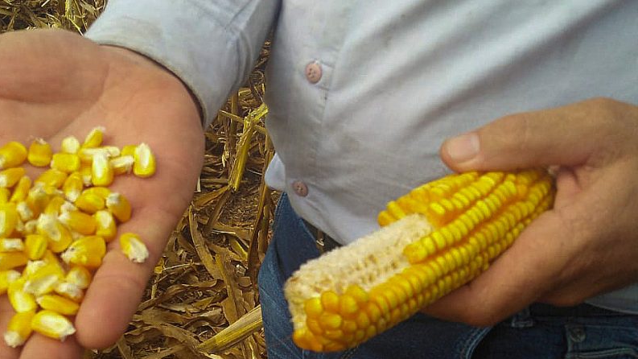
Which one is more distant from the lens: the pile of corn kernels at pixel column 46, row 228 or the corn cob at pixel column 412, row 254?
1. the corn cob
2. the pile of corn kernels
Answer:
2.
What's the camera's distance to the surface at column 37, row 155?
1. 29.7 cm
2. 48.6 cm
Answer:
2.
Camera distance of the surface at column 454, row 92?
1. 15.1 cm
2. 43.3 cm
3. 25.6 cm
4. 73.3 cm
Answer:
2.
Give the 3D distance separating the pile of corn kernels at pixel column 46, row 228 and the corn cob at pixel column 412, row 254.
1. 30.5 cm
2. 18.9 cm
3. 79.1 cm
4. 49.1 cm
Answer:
2.
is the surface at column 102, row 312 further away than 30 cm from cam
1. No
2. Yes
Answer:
2.
